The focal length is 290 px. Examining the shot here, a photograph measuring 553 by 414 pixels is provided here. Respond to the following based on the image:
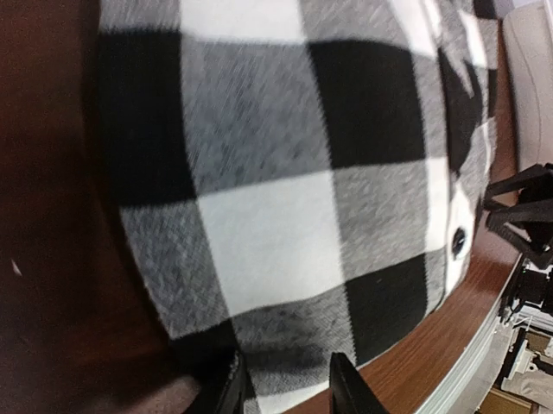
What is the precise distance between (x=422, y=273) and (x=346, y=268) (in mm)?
43

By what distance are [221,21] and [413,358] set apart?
0.820 ft

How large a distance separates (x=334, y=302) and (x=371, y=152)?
0.175 ft

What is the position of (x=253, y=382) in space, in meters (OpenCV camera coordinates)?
(-0.011, 0.060, 0.093)

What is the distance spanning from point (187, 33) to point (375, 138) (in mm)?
66

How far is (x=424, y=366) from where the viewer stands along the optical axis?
8.76 inches

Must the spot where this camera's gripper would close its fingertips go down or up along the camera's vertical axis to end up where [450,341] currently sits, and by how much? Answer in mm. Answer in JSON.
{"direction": "down", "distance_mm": 81}

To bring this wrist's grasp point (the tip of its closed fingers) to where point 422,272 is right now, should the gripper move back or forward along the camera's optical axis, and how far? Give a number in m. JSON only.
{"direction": "forward", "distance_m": 0.022}

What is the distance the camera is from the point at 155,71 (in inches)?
2.46

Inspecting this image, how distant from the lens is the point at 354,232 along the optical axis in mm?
96

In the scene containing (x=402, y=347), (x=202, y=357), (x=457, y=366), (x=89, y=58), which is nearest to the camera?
(x=89, y=58)

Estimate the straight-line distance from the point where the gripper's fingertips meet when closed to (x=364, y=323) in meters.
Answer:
0.04

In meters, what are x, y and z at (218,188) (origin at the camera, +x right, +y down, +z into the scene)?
(-0.017, -0.007, 0.075)

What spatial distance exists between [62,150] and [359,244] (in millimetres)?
98

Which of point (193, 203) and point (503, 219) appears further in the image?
point (503, 219)

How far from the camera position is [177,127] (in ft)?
0.22

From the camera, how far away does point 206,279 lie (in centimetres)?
7.9

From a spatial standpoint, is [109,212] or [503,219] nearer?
[109,212]

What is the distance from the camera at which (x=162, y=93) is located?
0.212 feet

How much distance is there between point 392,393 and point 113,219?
234 mm

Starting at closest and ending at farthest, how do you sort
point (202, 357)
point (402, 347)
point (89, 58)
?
1. point (89, 58)
2. point (202, 357)
3. point (402, 347)

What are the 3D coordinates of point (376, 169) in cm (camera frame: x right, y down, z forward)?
(3.1, -1.6, 9.4)

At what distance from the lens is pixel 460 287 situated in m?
0.24

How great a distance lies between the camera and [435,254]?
11.6 cm

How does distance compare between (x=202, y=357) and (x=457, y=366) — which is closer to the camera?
(x=202, y=357)

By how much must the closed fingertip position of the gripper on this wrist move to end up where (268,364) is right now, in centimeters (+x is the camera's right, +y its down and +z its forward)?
(-0.7, 0.0, 0.1)

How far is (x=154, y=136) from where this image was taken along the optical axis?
0.07 m
